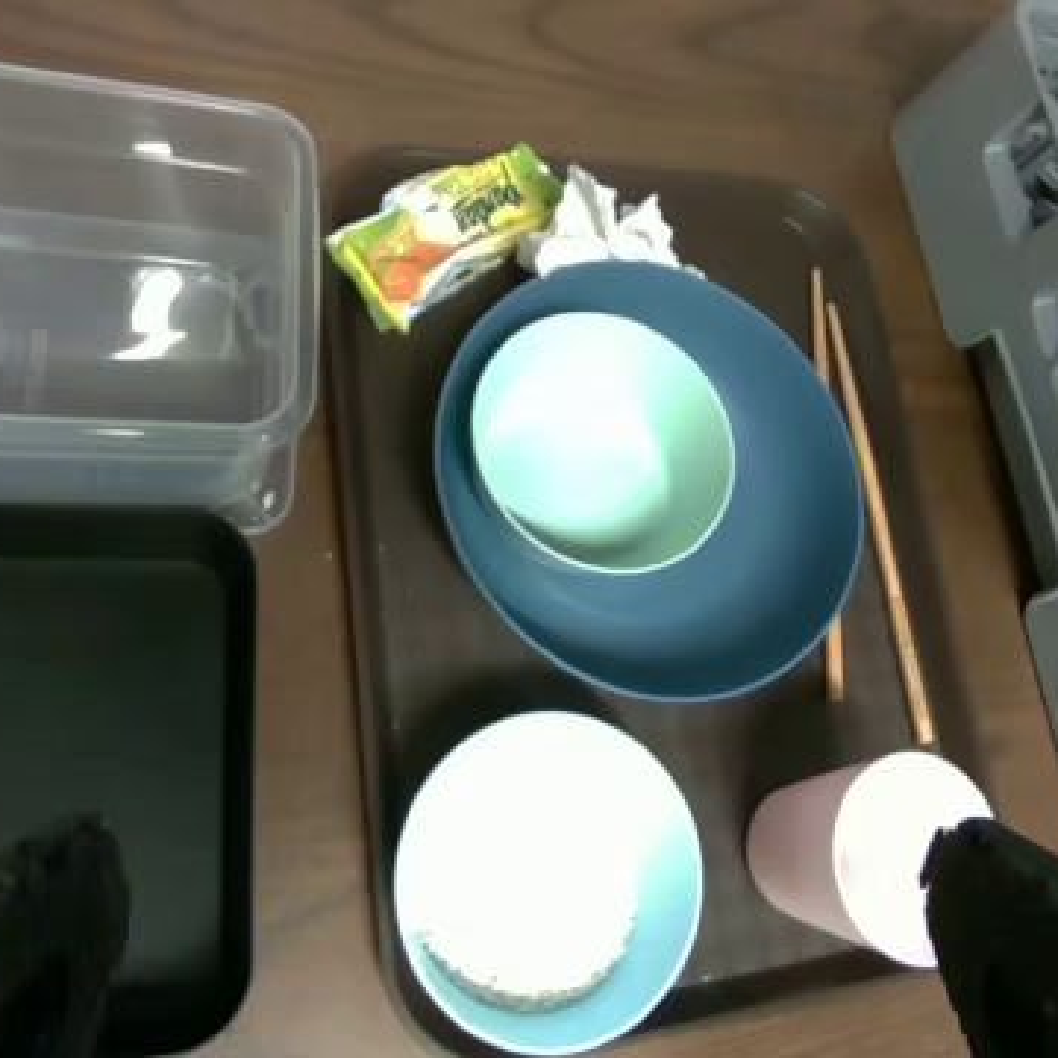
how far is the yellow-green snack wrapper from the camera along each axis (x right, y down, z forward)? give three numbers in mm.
(-33, -149, 454)

